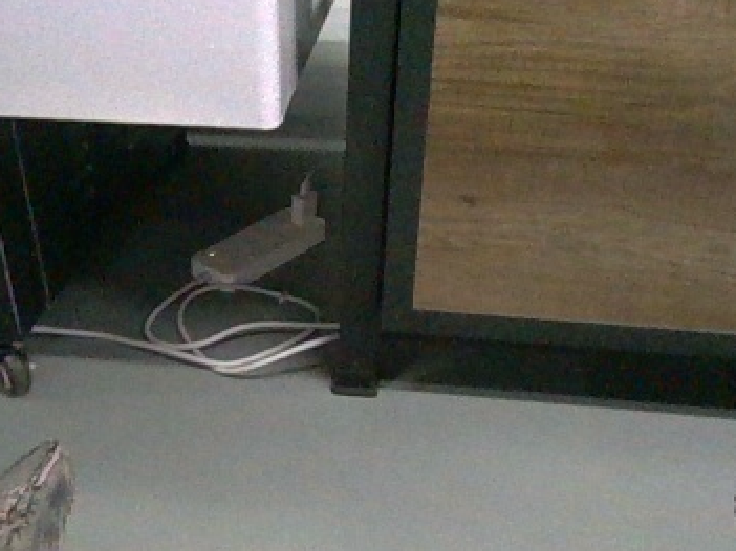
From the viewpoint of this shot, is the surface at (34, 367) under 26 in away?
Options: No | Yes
No
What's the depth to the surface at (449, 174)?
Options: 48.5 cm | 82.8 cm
82.8 cm
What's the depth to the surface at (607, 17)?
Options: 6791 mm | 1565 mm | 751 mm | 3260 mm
751 mm
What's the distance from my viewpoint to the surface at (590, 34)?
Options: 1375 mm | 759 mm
759 mm
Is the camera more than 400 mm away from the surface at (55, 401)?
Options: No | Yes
Yes
